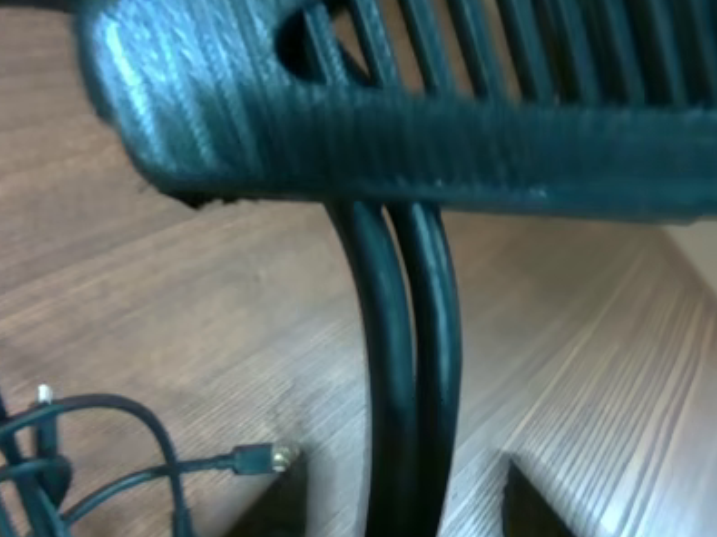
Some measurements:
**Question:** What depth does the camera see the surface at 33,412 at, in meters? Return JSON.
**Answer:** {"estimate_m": 0.304}

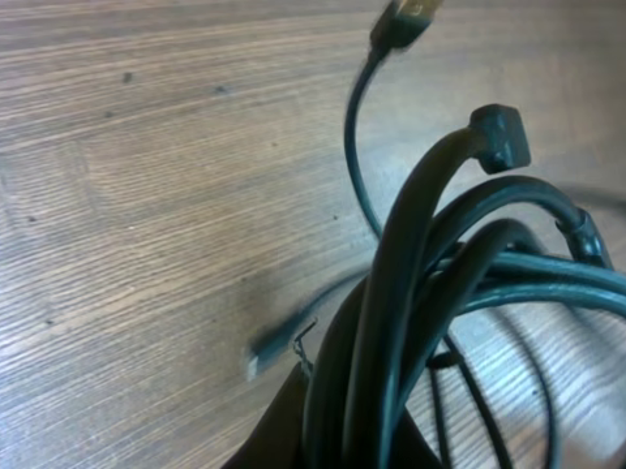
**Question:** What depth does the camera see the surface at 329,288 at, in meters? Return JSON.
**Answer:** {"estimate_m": 0.289}

